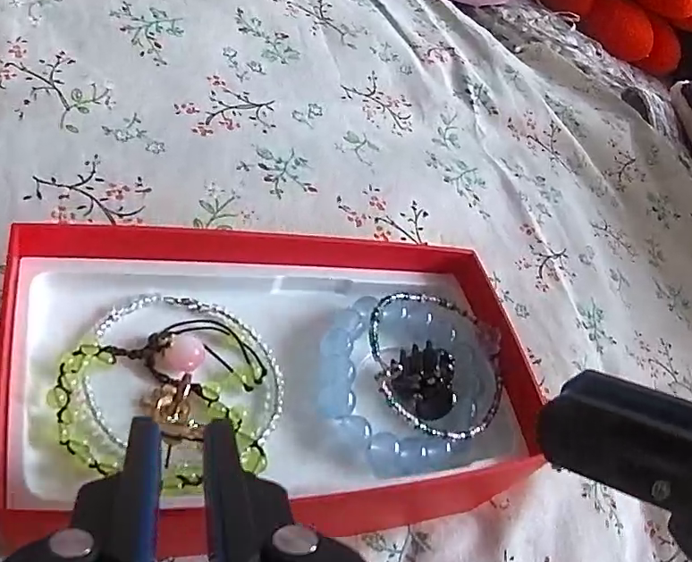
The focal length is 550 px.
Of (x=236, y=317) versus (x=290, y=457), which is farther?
(x=236, y=317)

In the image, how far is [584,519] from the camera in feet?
0.753

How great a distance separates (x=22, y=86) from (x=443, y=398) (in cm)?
25.1

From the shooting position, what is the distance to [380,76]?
14.97 inches

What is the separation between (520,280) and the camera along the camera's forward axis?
32.1cm

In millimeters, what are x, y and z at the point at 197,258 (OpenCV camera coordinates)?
(-50, -8, 180)

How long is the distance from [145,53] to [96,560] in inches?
11.63

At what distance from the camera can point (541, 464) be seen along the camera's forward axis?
181 mm

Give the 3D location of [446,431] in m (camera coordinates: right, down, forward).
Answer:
(0.036, 0.049, 0.180)

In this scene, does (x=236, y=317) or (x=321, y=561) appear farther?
(x=236, y=317)

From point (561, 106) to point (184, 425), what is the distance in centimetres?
46.0

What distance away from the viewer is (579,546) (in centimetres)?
21.9

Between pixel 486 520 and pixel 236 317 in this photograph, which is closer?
pixel 236 317

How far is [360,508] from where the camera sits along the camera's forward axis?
152 mm

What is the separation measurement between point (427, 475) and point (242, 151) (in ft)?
0.652

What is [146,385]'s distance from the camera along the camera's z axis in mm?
152

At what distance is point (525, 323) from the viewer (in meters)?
0.300
